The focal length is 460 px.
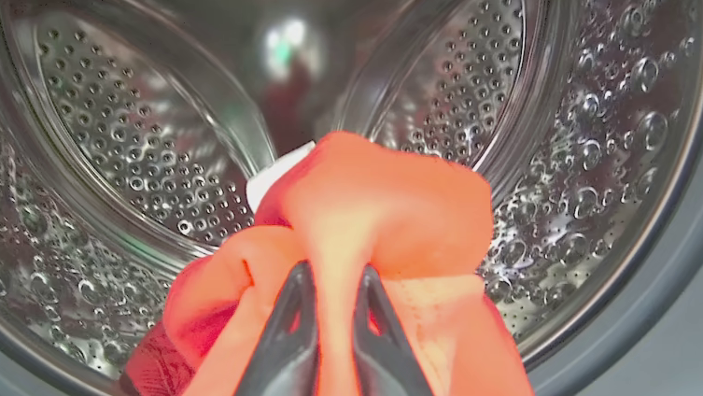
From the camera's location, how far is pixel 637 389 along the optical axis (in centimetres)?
14.5

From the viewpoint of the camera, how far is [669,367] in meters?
0.139

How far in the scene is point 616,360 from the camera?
0.153 metres

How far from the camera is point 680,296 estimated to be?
0.460 feet

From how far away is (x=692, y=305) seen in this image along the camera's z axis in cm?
13.7

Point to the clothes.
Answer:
[398,200]
